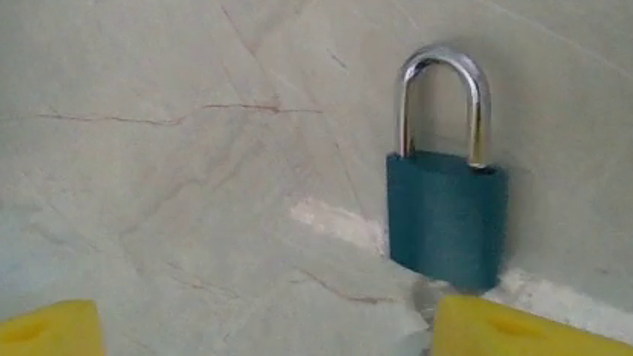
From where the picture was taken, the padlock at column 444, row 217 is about 121 millimetres away.
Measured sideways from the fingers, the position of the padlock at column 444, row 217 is 37 millimetres right.
